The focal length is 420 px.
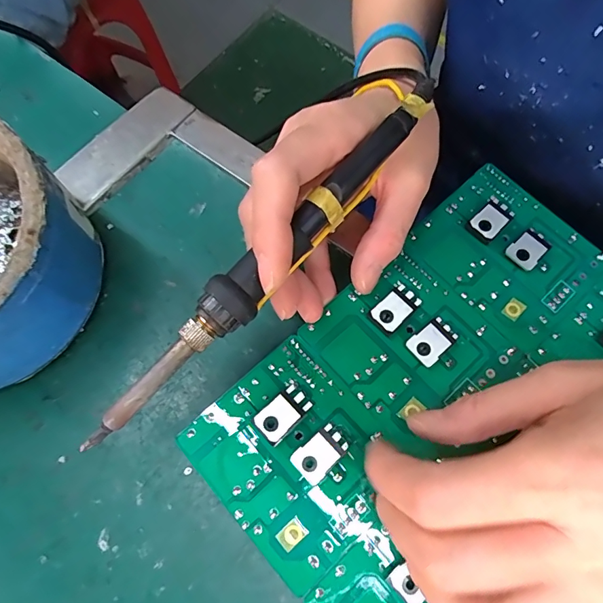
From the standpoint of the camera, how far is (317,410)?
7.44 inches

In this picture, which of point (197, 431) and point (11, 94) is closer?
point (197, 431)

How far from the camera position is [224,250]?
242 millimetres

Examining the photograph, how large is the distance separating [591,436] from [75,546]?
0.693 ft

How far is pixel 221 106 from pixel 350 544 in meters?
1.30

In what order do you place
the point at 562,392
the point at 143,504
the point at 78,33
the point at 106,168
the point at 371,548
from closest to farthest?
the point at 562,392 < the point at 371,548 < the point at 143,504 < the point at 106,168 < the point at 78,33

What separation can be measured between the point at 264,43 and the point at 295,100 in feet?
0.82

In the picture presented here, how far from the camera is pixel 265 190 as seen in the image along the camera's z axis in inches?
6.14

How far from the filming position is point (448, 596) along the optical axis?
12.1cm

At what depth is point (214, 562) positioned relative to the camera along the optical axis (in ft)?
0.61

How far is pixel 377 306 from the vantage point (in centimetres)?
20.1

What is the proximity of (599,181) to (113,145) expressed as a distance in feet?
0.87

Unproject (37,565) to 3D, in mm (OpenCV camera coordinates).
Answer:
(-116, 116, 188)

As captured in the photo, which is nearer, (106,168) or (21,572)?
(21,572)

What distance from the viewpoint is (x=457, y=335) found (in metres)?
0.20

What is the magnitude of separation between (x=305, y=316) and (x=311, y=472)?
68 millimetres

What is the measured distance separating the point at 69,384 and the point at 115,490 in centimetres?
5.7

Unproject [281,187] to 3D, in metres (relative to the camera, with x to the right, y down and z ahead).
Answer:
(-0.007, -0.042, 0.158)

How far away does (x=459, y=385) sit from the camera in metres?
0.19

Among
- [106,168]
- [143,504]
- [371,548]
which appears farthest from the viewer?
[106,168]

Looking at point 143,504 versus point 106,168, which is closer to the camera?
point 143,504

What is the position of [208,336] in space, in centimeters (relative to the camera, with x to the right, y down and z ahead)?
(-3.7, 1.4, 17.0)

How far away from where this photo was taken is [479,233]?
0.704 ft
